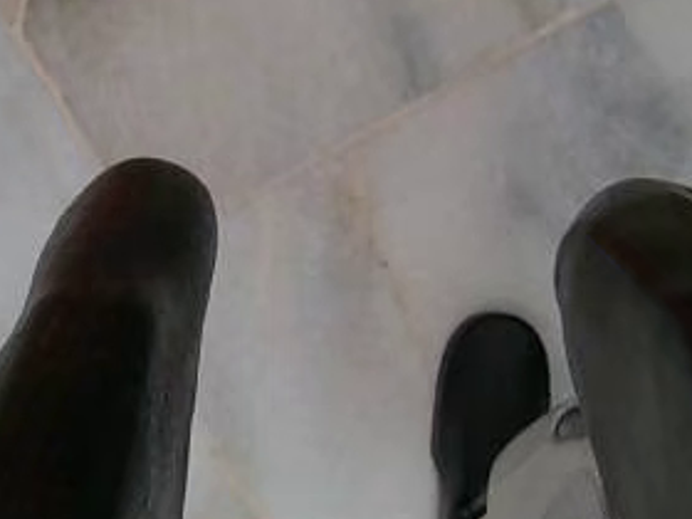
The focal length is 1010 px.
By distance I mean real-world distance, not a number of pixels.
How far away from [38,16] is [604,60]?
37.3cm

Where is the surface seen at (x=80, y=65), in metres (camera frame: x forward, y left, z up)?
(0.646, 0.175, 0.128)

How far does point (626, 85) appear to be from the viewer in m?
0.65

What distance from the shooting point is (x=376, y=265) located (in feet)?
2.13

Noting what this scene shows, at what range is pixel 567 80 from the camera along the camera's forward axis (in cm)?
64.6

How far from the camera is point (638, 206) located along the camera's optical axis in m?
0.10

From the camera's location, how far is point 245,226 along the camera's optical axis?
649 millimetres

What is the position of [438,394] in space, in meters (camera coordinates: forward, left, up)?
(0.647, -0.059, -0.085)

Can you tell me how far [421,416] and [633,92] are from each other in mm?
250

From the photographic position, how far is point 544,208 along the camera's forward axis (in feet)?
2.13

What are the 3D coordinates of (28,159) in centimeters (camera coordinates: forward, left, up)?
(64.8, 20.9, 6.6)

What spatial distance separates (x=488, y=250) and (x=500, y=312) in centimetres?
4.0

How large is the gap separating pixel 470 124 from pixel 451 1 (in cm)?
8.2

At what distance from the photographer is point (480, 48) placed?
0.65 m

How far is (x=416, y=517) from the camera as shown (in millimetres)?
651

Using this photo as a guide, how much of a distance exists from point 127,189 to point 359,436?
566mm

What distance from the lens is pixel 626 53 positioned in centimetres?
64.6
